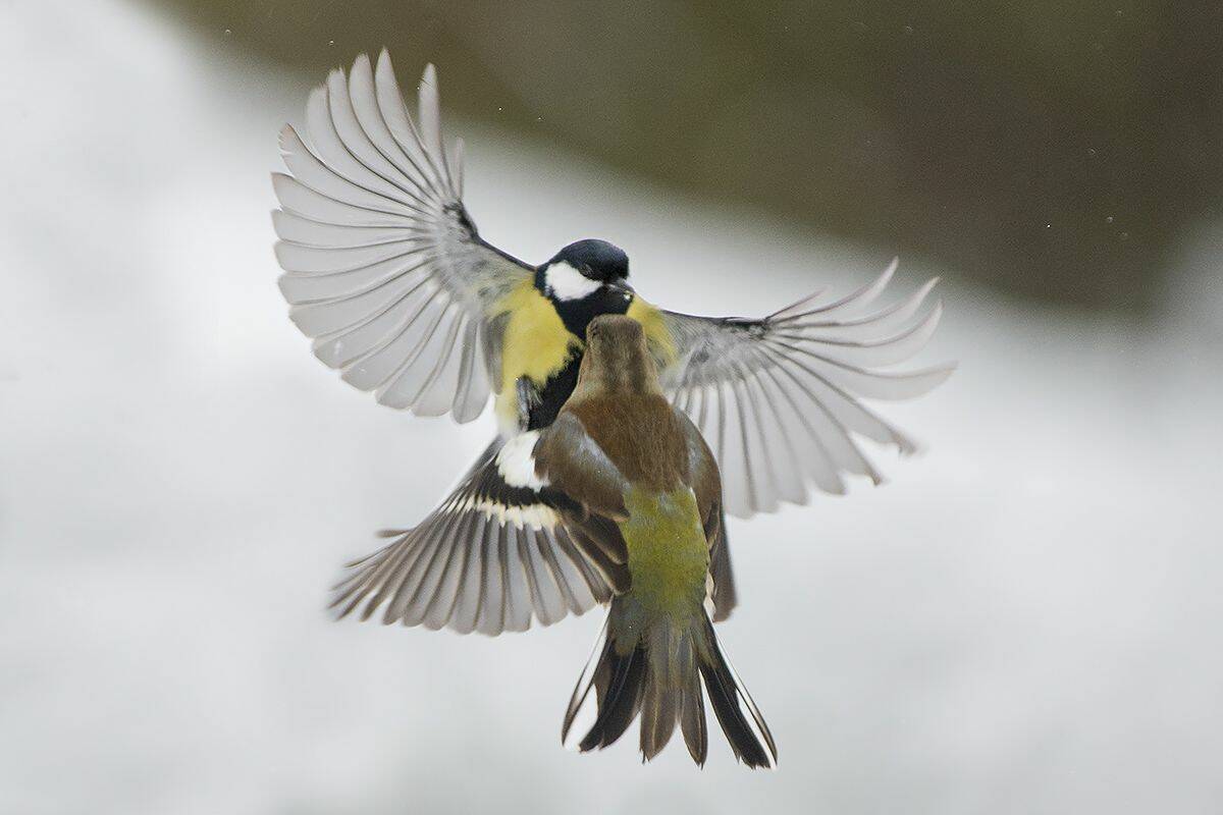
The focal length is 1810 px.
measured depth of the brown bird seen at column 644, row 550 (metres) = 0.592
